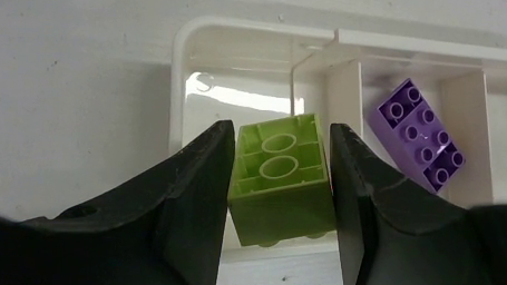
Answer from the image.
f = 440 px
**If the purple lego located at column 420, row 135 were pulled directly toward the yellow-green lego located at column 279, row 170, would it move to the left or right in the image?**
left

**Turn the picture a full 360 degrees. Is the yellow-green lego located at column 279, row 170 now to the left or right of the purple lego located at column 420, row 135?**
left

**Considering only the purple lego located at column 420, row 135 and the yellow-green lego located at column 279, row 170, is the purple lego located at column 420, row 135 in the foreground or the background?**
the background

